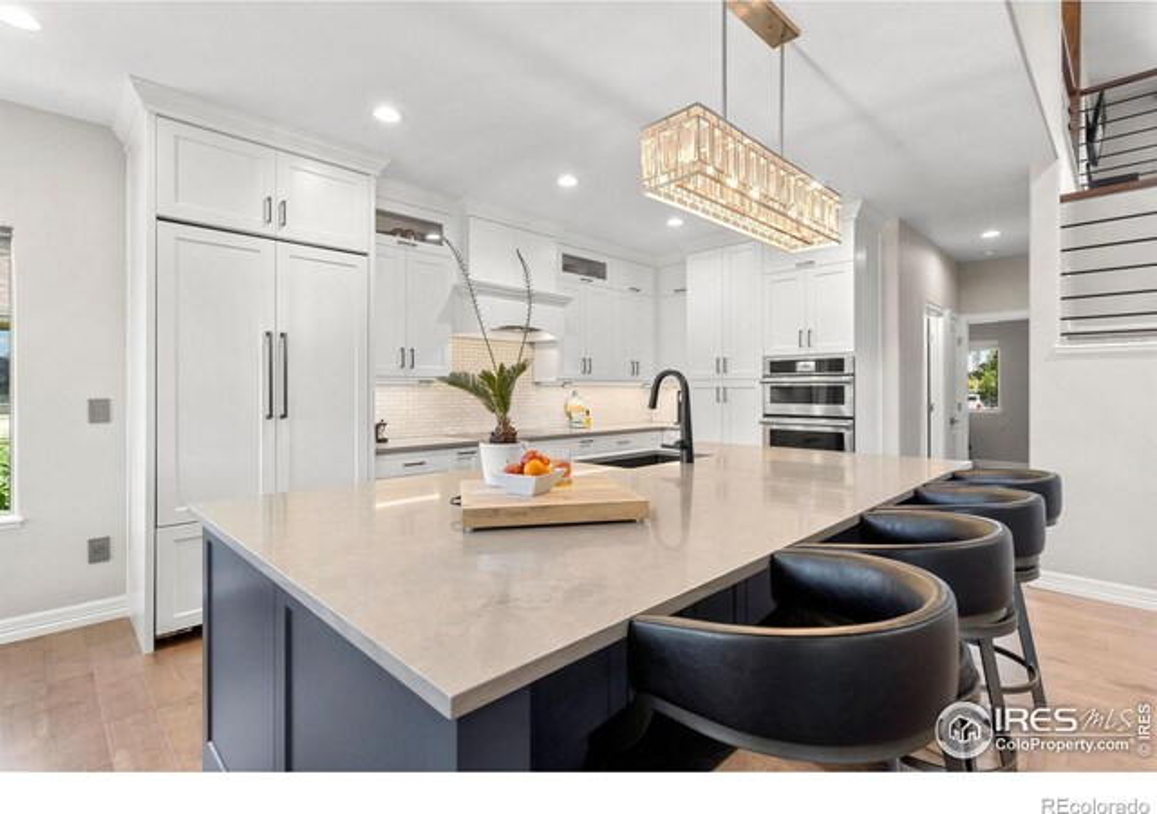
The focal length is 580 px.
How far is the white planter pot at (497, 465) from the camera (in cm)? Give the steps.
Opposite edges: (478, 451), (524, 451)
True size ≈ 12.6 cm
Apparent size = 524 - 478 = 46 px
Distance from the camera = focal length * true size / apparent size = 580 * 12.6 / 46 = 158.9 cm
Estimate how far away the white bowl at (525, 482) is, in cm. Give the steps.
Opposite edges: (497, 485), (557, 482)
True size ≈ 15.1 cm
Apparent size = sqrt((557 - 497)^2 + (485 - 482)^2) = 60 px
Distance from the camera = focal length * true size / apparent size = 580 * 15.1 / 60 = 146.0 cm
